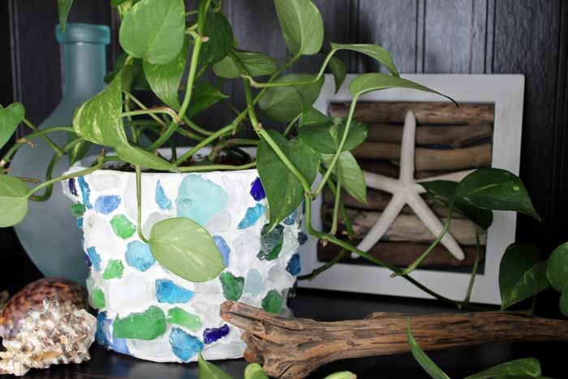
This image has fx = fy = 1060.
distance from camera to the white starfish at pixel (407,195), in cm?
93 cm
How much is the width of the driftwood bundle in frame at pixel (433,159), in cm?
20 cm
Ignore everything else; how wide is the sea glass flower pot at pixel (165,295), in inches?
6 in
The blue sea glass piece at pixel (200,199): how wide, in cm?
3 cm
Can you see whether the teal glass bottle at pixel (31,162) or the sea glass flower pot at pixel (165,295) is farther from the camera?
The teal glass bottle
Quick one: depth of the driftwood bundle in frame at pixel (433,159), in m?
0.94 m
